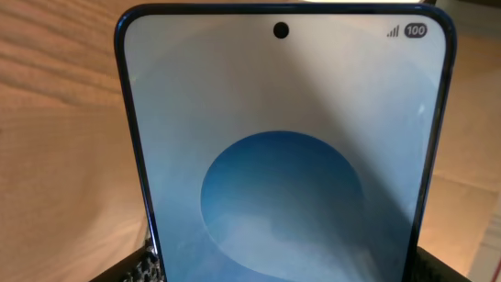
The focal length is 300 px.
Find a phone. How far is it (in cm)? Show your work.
Pixel: (285, 95)
Edges: (137, 162), (432, 162)
Size in the image = 432 - 137 = 295 px
Actual size: about 7.7 cm
Depth = focal length * actual size / size in the image = 300 * 7.7 / 295 = 7.8 cm
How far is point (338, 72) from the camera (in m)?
0.07
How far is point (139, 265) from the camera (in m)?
0.08
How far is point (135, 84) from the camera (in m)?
0.07
